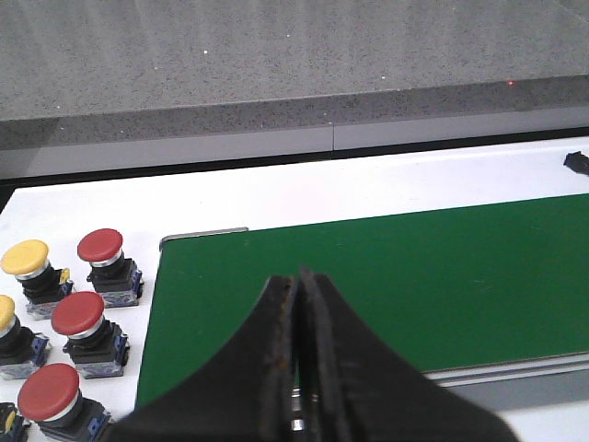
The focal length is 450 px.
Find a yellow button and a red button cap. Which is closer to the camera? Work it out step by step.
Yellow button: at (25, 257), depth ≈ 38.7 cm
Red button cap: at (78, 312), depth ≈ 34.0 cm
Depths: 34.0 < 38.7
Answer: red button cap
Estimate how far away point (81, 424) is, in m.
0.313
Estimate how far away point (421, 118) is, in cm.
56.4
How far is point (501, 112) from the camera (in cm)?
57.0
